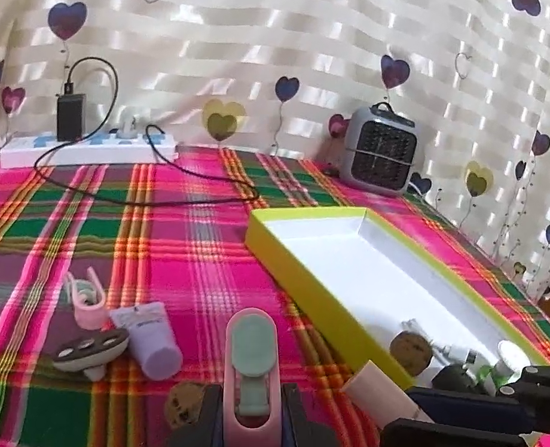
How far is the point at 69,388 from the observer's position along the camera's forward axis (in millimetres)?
160

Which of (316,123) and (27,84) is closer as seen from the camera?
(27,84)

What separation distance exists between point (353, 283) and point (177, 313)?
0.158m

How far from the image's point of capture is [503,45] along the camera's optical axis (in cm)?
57.2

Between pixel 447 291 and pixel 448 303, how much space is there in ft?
0.039

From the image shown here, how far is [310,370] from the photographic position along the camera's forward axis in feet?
0.706

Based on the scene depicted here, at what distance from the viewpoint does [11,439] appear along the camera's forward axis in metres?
0.122

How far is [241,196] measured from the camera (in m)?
0.439

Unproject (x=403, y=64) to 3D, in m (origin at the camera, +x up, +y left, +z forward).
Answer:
(0.298, -0.232, 0.603)

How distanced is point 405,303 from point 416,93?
0.469 m

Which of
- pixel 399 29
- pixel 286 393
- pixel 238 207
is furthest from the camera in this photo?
pixel 399 29

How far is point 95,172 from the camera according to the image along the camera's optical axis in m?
0.431

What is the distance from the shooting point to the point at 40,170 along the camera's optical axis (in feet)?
1.367

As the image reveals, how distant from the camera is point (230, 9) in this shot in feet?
1.644

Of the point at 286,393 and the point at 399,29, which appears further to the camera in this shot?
the point at 399,29

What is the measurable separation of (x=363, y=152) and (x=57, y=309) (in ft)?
1.533

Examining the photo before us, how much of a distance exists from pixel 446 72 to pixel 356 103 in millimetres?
186

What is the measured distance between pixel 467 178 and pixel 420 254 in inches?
18.94

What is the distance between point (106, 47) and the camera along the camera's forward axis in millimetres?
480

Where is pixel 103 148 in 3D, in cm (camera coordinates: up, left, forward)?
(11.0, 22.6, 45.6)

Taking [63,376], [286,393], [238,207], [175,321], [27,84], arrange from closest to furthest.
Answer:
[286,393]
[63,376]
[175,321]
[238,207]
[27,84]

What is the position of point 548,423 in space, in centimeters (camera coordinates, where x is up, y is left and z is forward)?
(-7.5, -12.0, 10.8)
